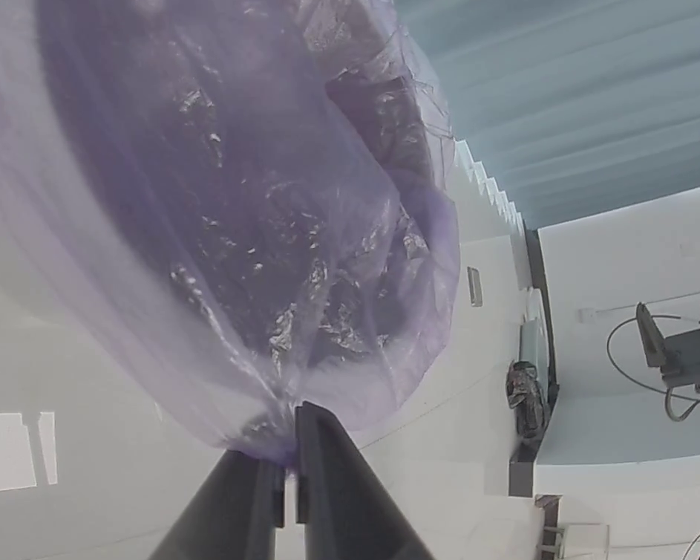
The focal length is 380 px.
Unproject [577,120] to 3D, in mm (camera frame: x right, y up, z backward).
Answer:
(756, 480, -1106)

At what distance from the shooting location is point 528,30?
676 millimetres

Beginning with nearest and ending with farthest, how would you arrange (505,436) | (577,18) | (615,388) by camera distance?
(577,18)
(505,436)
(615,388)

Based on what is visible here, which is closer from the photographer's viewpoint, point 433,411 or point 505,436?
point 433,411

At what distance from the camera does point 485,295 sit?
4.224ft

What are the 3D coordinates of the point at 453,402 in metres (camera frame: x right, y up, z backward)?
(0.248, -0.291, -0.906)

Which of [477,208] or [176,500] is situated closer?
[176,500]

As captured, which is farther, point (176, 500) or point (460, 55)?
point (460, 55)

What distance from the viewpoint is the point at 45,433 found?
0.697ft

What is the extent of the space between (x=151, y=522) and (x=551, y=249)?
260.6 centimetres

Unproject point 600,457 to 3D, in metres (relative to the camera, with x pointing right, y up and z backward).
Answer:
(0.926, -0.670, -1.273)

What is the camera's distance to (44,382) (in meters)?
0.217

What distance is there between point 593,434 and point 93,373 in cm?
191.3

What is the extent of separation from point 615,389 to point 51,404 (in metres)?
2.745

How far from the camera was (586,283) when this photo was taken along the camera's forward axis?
2277mm

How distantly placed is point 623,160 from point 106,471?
189.5 cm

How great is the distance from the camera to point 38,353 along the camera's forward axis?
0.216 meters

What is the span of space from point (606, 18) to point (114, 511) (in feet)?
3.743

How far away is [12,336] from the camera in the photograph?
0.202 m

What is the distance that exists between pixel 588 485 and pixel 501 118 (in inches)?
51.00

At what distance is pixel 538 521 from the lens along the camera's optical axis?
6.726 ft

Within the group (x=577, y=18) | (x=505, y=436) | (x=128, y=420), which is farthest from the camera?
(x=505, y=436)

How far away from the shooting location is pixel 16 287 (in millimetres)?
206
